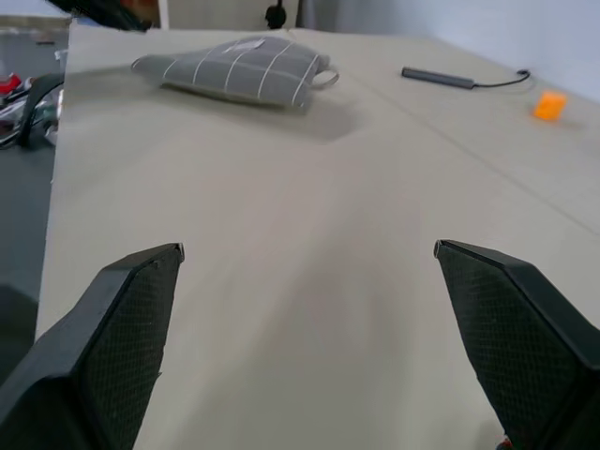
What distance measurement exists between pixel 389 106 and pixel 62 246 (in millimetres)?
410

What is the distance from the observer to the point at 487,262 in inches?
3.08

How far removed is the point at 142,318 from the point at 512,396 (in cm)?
7.4

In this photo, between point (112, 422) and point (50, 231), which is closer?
point (112, 422)

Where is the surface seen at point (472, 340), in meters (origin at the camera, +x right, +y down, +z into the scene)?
(0.041, 0.027, 0.084)

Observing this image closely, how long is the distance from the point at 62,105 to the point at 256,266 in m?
0.303

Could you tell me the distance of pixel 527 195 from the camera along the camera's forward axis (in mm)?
345

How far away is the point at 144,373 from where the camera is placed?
0.075 metres

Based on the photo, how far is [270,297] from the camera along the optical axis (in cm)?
21.1

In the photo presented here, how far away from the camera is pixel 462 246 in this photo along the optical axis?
0.092 metres

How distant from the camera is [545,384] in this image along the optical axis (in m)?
0.061

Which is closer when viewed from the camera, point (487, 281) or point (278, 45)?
point (487, 281)

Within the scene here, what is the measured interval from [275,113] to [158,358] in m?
0.380

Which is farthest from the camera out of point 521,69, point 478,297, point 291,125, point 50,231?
point 521,69

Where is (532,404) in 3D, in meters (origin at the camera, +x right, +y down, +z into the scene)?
(0.042, 0.032, 0.064)

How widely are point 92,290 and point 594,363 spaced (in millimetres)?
85

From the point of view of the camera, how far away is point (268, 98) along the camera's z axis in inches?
15.20

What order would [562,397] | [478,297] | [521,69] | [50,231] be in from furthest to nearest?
1. [521,69]
2. [50,231]
3. [478,297]
4. [562,397]

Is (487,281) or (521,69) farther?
(521,69)

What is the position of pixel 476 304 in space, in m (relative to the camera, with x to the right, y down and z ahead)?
(0.041, 0.018, 0.083)

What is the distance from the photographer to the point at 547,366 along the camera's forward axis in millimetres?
61

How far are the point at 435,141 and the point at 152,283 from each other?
15.66 inches

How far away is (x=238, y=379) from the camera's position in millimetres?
169
